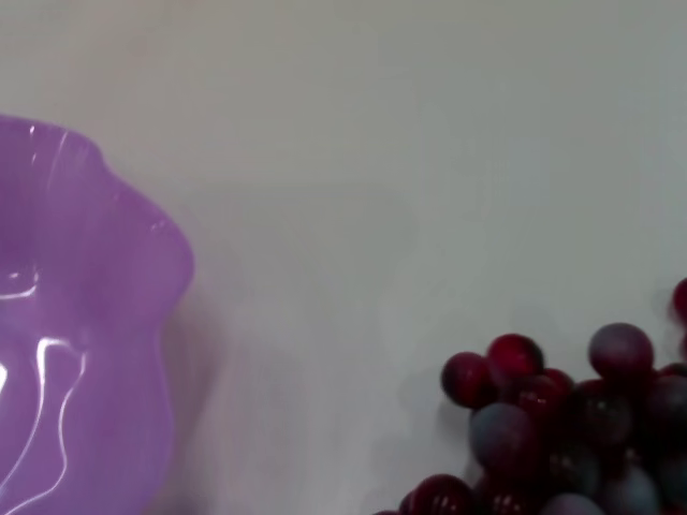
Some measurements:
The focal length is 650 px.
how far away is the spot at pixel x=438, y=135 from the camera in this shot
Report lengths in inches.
12.9 inches.
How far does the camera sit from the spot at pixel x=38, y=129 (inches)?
The spot at pixel x=38, y=129 sits about 9.2 inches away.
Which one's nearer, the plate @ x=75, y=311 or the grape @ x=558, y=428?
The grape, it seems.
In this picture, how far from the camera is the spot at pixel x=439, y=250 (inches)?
Around 11.1 inches.
